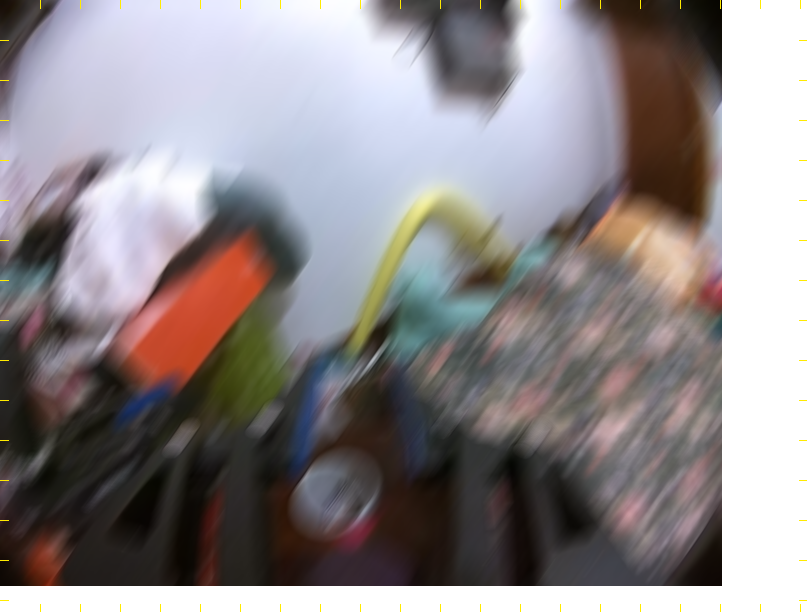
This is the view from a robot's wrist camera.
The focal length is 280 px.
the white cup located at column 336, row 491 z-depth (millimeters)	658
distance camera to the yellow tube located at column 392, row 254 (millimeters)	986
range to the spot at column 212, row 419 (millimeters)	504
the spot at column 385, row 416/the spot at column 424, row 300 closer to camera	spot at column 385, row 416
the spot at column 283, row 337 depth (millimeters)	1027
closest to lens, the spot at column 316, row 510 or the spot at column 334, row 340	spot at column 316, row 510
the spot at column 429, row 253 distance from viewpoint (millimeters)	1099
